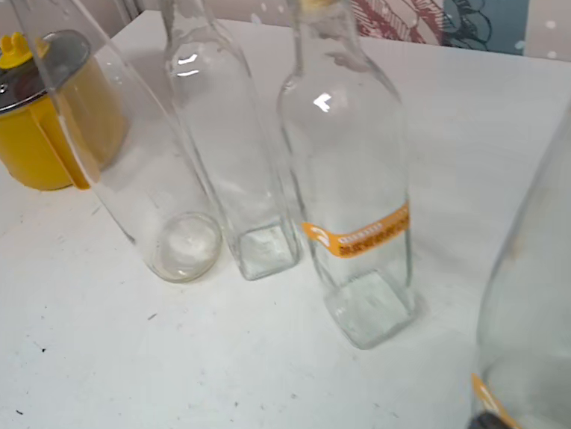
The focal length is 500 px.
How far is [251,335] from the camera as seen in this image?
40.7 cm

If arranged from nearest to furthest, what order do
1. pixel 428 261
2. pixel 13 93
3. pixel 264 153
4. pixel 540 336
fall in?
pixel 540 336 < pixel 264 153 < pixel 428 261 < pixel 13 93

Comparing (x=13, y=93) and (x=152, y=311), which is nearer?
(x=152, y=311)

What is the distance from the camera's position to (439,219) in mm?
444

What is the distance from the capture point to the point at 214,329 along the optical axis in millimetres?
415

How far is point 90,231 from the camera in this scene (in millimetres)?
513

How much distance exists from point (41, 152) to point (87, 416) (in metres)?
0.262

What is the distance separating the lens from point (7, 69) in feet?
1.652

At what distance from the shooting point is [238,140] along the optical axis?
13.25 inches

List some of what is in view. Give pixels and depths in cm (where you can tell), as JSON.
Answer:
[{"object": "yellow pot", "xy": [44, 129]}, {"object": "orange label", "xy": [362, 232], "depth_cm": 29.7}, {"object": "round bottle", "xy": [121, 143]}, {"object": "plain corked bottle", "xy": [222, 129], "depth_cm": 32.9}, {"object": "square bottle", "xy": [345, 143], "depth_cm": 25.3}]

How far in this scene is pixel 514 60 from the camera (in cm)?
55.2

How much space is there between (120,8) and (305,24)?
0.752m

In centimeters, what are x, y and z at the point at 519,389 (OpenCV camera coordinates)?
(8.8, 6.1, 21.9)

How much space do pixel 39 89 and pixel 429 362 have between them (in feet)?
1.370

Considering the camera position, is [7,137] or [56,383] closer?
[56,383]

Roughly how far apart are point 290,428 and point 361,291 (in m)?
0.101

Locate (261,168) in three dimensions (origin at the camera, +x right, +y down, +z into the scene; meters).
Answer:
(-0.019, -0.032, 0.360)

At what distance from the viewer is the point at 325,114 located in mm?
246
